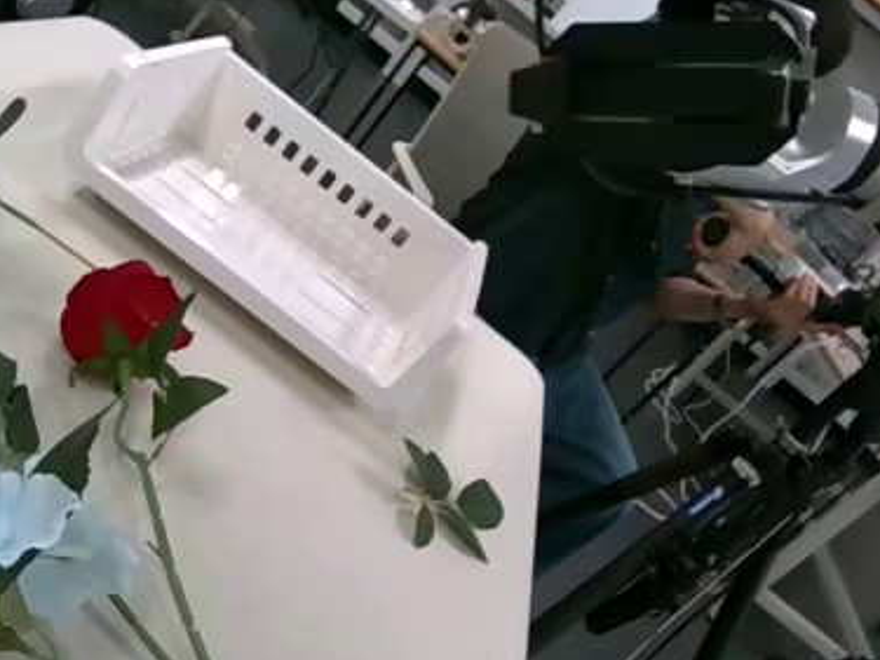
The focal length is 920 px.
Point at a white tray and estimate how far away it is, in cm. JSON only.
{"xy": [207, 156], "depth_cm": 99.4}
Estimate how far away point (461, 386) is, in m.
0.99
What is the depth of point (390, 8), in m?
2.85
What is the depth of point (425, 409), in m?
0.90
